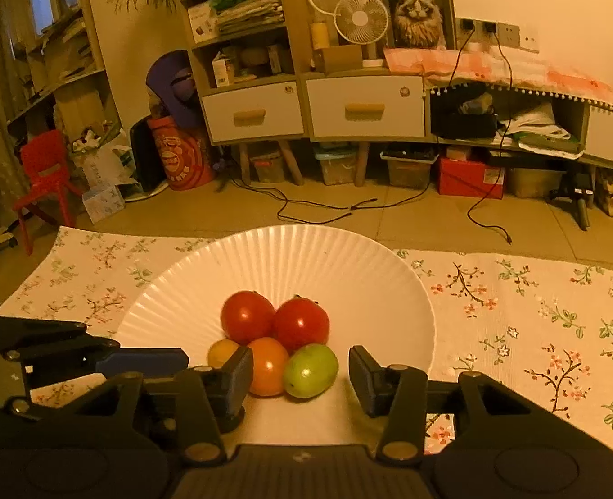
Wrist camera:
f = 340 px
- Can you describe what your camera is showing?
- A black gripper reaches toward red, orange and green fruits on a white plate, which sits on a floral tablecloth in a cluttered room with a cabinet behind.
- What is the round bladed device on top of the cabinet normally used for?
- Blowing air to cool people
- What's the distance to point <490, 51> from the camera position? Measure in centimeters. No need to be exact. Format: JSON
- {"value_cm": 86}
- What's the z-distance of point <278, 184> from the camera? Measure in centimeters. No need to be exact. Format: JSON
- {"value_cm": 124}
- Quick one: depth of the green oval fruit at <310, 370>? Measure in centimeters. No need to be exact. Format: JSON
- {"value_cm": 17}
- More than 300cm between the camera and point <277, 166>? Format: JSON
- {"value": false}
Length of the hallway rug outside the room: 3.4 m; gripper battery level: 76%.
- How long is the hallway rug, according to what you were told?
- The hallway rug is 3.4 m long.
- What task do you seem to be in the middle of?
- Picking up small fruits from a plate
